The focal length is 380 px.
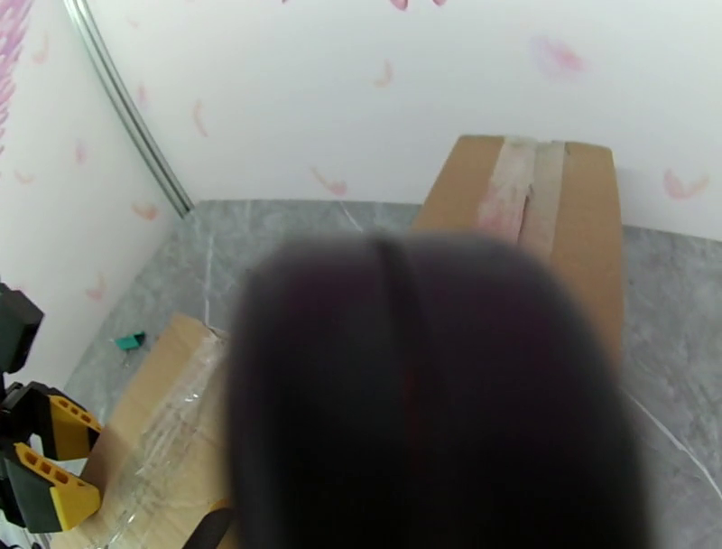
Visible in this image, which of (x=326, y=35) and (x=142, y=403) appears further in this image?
(x=326, y=35)

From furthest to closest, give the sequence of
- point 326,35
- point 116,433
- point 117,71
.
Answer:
1. point 117,71
2. point 326,35
3. point 116,433

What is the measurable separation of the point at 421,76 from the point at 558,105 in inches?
5.94

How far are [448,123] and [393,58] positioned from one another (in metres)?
0.098

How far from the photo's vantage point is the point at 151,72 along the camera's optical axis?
496 mm

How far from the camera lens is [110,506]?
5.89 inches

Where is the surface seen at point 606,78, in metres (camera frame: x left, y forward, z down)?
(-0.231, 0.277, -0.196)

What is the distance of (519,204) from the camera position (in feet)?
0.701

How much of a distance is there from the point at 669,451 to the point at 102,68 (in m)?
0.983

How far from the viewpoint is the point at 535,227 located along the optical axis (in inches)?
7.81

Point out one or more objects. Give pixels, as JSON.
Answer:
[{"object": "dark unfocused blob", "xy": [432, 396]}]

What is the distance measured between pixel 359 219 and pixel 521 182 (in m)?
0.319

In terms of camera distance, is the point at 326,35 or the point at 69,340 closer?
the point at 326,35

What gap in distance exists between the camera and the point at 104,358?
484 mm

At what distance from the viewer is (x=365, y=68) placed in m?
0.388

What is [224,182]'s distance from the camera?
656mm

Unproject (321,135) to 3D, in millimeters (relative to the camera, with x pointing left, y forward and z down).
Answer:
(69, 491, -192)

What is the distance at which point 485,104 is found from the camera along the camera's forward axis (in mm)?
365
